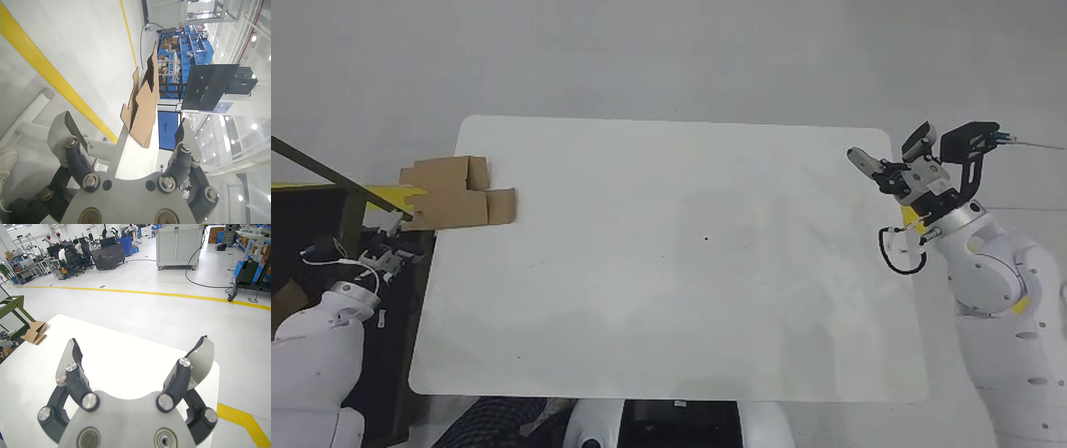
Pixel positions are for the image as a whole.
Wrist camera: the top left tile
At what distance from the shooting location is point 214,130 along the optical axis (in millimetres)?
5054

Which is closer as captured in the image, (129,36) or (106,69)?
(106,69)

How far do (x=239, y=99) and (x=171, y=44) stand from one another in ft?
11.645

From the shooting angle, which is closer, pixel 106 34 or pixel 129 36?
pixel 106 34

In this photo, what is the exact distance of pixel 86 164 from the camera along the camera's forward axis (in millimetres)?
73

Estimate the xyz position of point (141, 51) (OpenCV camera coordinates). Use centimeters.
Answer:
(26.7, -140.2, 225.2)

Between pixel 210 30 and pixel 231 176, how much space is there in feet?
21.814

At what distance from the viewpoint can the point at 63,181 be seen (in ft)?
0.251

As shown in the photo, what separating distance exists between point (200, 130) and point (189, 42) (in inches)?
179.97

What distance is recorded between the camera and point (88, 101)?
2.929ft

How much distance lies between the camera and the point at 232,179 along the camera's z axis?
12.804ft

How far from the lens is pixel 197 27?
4.726 m

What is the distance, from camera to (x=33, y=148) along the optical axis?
0.495 m

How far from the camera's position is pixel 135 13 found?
1797 mm

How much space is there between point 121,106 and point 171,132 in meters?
2.798

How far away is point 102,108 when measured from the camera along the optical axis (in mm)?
1102

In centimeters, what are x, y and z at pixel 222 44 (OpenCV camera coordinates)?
(430.5, -322.8, 430.3)

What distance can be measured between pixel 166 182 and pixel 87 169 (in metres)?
0.053

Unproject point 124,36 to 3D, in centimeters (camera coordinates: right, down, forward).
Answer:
(-7.3, -113.9, 146.0)

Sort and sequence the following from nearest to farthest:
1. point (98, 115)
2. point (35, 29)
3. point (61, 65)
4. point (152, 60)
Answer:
point (152, 60), point (35, 29), point (61, 65), point (98, 115)

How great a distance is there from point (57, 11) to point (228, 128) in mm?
6528

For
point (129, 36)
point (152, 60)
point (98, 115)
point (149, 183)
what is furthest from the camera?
point (129, 36)

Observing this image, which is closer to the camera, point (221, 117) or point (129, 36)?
point (129, 36)
